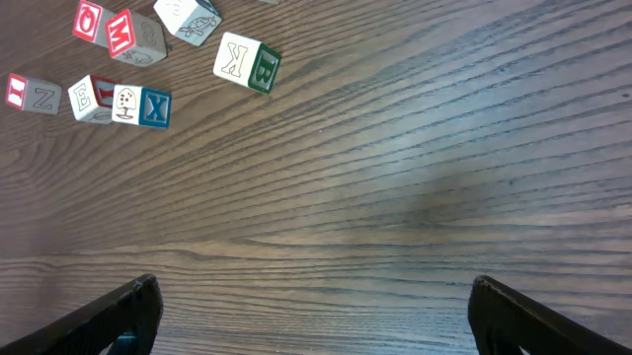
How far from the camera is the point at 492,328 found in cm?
8.3

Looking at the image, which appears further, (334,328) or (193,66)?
(193,66)

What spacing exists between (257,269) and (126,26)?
0.213 m

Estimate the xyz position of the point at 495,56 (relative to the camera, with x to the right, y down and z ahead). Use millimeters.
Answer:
(103, -68, 180)

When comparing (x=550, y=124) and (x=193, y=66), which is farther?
(x=193, y=66)

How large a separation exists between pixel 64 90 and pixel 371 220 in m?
0.336

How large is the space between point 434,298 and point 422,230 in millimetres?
43

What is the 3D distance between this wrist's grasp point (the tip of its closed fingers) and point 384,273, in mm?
126

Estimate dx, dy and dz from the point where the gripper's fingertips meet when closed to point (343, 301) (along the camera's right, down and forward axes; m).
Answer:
(0.021, 0.051, 0.124)

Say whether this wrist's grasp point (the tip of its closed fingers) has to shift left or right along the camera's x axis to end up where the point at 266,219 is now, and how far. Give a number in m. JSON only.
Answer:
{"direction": "left", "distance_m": 0.035}

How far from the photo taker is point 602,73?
0.533ft

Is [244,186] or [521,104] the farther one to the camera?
[244,186]

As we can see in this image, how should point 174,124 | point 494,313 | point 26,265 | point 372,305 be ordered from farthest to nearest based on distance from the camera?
point 26,265 → point 174,124 → point 372,305 → point 494,313

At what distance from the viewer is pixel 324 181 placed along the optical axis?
22.1cm

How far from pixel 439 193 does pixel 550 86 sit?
0.081 meters

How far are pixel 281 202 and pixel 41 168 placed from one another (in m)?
0.293

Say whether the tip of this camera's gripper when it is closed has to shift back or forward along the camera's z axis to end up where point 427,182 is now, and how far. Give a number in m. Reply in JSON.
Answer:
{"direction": "forward", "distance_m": 0.101}

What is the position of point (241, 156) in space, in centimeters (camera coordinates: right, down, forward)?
(-5.5, -1.5, 24.6)

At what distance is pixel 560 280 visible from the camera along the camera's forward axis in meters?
0.172

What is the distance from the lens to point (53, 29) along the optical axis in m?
0.329

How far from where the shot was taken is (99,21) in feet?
0.847

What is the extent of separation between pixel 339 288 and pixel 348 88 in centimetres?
13.6

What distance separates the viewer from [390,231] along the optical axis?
20.6 cm

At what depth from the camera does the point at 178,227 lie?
272 mm

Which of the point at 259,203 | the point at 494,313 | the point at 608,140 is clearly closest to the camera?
the point at 494,313

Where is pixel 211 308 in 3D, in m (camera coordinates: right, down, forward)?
(-0.083, 0.108, 0.262)

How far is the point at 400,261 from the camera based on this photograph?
204mm
